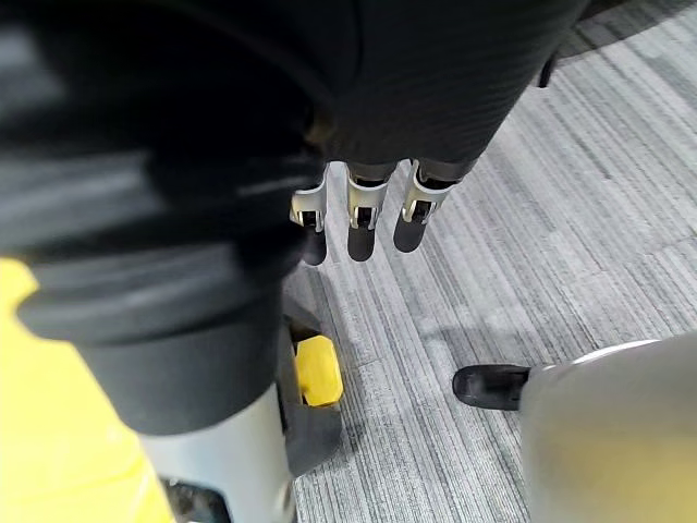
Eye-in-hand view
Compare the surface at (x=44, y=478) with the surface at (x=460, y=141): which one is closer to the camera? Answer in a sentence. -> Checking the surface at (x=44, y=478) against the surface at (x=460, y=141), the one with less depth is the surface at (x=460, y=141).
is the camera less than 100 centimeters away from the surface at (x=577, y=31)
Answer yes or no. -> Yes.
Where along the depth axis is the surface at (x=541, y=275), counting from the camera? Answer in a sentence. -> The surface at (x=541, y=275) appears at a camera distance of 55 centimeters.
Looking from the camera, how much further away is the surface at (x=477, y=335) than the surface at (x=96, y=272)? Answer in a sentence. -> The offset in depth of the surface at (x=477, y=335) relative to the surface at (x=96, y=272) is 51 centimeters.
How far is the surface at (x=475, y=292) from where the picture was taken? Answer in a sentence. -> From the lens, the surface at (x=475, y=292) is about 57 centimeters away.
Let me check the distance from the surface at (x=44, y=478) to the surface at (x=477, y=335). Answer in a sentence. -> The surface at (x=44, y=478) and the surface at (x=477, y=335) are 55 centimeters apart.
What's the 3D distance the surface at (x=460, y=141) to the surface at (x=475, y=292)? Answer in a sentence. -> A straight line from the surface at (x=460, y=141) to the surface at (x=475, y=292) would be 54 centimeters long.
